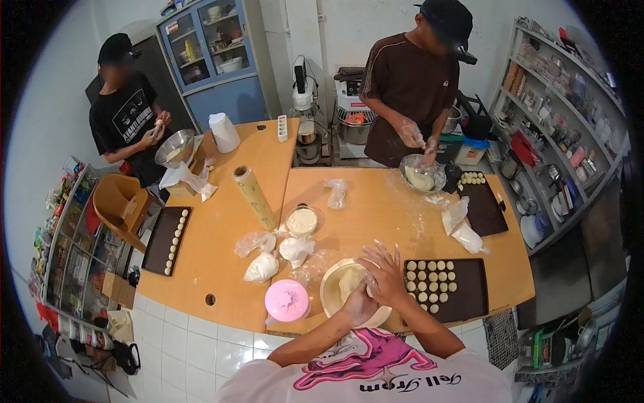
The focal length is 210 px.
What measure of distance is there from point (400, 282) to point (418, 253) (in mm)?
350

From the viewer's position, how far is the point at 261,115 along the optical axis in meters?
1.747

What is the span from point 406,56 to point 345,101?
3.097ft

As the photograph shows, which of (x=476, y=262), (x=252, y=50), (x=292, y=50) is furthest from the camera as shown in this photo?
(x=292, y=50)

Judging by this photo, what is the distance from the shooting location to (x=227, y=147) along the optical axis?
1026 millimetres

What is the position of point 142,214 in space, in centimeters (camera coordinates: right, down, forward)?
(-172.0, 11.5, 141.1)

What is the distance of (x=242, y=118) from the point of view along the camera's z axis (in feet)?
5.749

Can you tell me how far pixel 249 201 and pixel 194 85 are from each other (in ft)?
5.528

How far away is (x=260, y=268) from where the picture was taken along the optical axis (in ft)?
2.135

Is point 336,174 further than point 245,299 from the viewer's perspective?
Yes

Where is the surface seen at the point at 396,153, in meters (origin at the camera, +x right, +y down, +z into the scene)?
(0.343, -0.227, 0.886)

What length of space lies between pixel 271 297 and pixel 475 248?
0.757 metres

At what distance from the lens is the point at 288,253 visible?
659 millimetres

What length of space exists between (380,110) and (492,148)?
5.765 feet

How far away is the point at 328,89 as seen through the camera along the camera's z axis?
1.848 metres

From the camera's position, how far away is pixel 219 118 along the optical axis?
964 mm

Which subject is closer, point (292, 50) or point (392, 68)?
point (392, 68)

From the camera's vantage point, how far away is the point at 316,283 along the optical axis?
26.41 inches

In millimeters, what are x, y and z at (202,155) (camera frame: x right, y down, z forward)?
(-702, -281, 1046)

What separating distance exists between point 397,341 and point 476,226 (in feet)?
2.124

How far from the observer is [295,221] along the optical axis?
30.56 inches

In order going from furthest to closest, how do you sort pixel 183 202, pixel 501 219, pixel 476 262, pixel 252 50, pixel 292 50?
pixel 292 50
pixel 252 50
pixel 183 202
pixel 501 219
pixel 476 262

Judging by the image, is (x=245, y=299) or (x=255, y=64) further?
(x=255, y=64)
